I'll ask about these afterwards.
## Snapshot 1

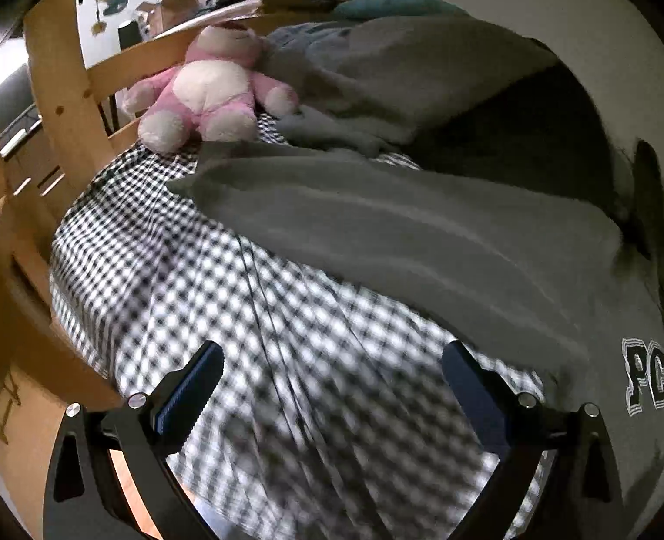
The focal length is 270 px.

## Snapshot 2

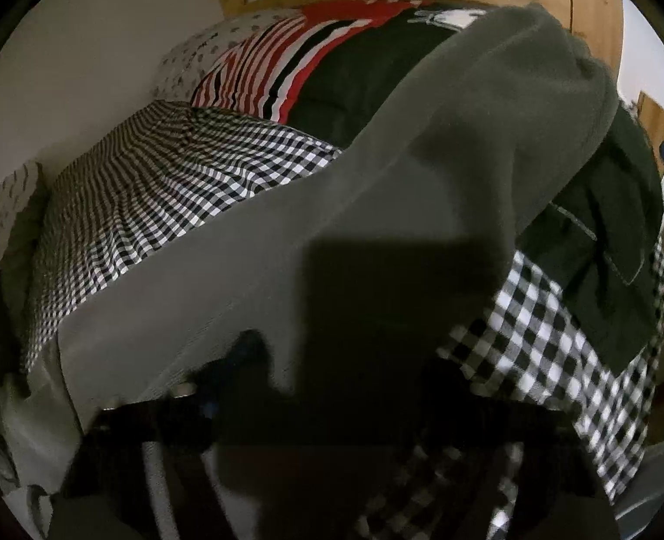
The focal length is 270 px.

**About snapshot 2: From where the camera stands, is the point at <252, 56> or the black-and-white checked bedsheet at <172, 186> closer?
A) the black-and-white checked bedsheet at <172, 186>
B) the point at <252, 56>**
A)

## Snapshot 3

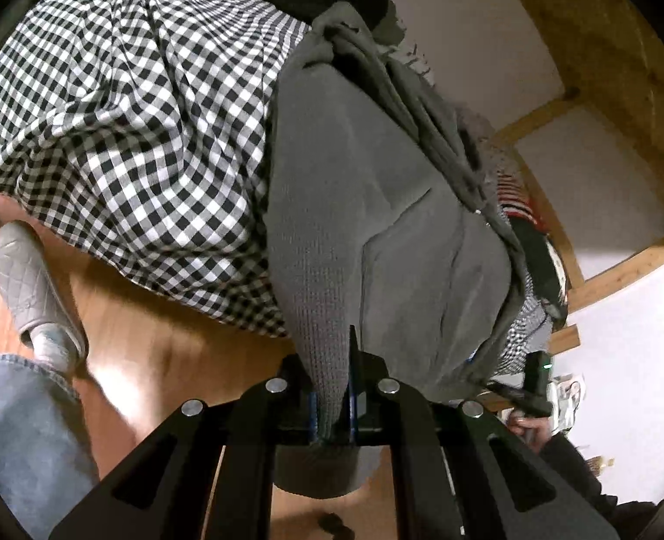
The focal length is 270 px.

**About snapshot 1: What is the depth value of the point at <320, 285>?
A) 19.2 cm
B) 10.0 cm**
A)

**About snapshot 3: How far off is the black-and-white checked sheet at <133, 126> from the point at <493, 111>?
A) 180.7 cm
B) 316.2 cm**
A)

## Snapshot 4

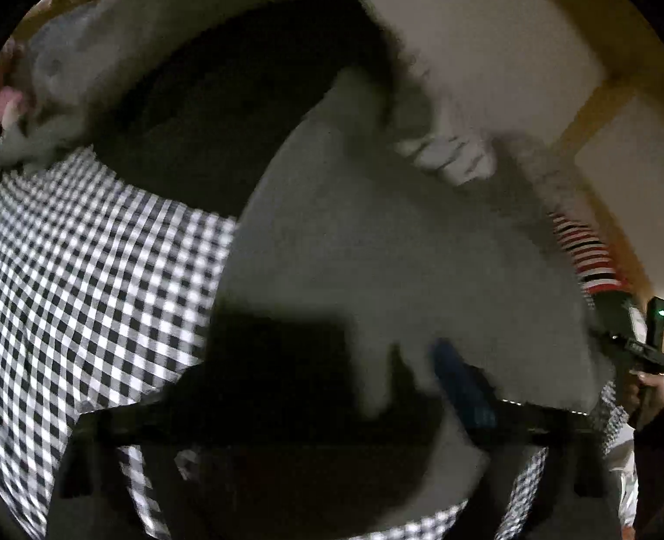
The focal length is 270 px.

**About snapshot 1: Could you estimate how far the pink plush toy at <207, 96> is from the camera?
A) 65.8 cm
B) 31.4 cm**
B)

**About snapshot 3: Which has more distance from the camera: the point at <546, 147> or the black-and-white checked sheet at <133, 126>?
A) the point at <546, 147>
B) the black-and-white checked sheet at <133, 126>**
A)

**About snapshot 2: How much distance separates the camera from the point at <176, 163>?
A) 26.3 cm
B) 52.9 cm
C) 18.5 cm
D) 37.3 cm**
A)

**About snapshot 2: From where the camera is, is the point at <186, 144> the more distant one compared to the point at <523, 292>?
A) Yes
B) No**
A)

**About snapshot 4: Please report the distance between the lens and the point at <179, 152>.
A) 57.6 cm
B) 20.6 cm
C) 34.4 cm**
B)

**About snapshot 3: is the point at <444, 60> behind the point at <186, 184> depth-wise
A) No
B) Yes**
B)

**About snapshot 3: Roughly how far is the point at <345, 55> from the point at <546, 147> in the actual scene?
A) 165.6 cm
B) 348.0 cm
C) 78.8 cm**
A)

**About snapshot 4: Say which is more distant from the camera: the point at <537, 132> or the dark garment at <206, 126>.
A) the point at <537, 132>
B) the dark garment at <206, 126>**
A)

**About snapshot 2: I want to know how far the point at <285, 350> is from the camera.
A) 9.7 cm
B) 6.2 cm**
A)

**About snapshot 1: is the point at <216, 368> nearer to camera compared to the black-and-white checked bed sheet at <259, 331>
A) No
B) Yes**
B)

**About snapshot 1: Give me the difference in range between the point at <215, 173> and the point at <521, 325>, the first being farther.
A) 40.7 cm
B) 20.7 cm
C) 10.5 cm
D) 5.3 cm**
C)

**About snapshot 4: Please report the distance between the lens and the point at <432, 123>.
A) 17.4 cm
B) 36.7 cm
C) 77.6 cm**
B)

